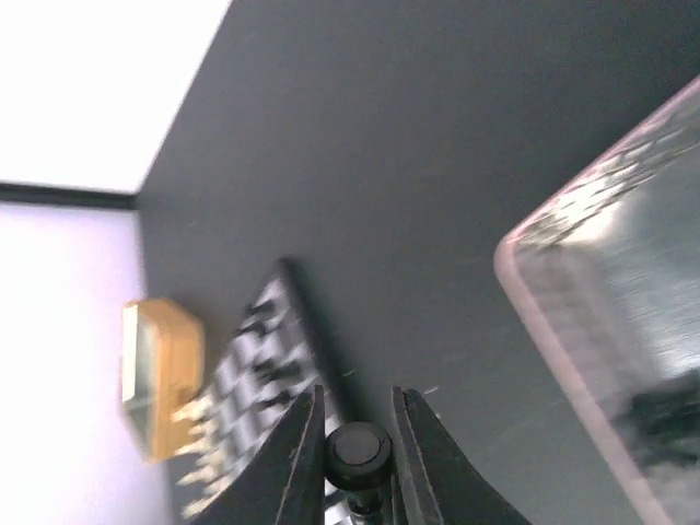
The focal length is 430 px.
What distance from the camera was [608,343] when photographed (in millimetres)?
179

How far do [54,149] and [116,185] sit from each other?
0.150 metres

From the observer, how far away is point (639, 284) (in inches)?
6.83

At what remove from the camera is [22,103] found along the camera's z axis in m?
0.607

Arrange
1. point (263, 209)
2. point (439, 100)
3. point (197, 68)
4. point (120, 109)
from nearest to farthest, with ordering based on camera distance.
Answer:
point (439, 100), point (263, 209), point (197, 68), point (120, 109)

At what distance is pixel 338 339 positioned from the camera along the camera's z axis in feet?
1.087

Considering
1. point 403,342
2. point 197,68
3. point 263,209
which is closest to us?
point 403,342

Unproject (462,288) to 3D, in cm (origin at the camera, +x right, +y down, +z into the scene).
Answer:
(6.6, 1.4, 24.3)

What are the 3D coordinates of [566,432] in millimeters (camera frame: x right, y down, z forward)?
(103, 79, 198)

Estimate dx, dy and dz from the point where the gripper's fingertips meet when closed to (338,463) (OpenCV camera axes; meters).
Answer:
(-0.004, -0.004, -0.032)

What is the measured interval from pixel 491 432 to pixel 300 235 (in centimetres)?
21.8

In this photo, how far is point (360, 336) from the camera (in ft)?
1.022

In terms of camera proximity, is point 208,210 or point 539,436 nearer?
point 539,436

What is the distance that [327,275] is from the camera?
0.341 meters

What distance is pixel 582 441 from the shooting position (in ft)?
0.631

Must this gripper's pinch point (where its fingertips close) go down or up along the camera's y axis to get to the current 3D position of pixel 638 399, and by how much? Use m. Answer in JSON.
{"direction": "down", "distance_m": 0.019}

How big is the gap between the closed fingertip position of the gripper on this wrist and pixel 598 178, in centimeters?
12.0

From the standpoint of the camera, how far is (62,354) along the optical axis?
28.59 inches

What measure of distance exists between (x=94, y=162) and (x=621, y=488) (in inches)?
34.11

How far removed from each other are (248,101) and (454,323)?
1.084 ft

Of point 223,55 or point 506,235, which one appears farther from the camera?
point 223,55

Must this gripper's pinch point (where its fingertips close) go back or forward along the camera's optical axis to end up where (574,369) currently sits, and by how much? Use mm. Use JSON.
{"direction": "forward", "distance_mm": 75}

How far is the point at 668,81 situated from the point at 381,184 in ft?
0.540

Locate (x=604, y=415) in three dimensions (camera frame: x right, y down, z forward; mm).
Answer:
(101, 59, 166)

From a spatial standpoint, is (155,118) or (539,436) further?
(155,118)

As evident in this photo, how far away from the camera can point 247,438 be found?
41.5 centimetres

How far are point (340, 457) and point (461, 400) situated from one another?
0.195 m
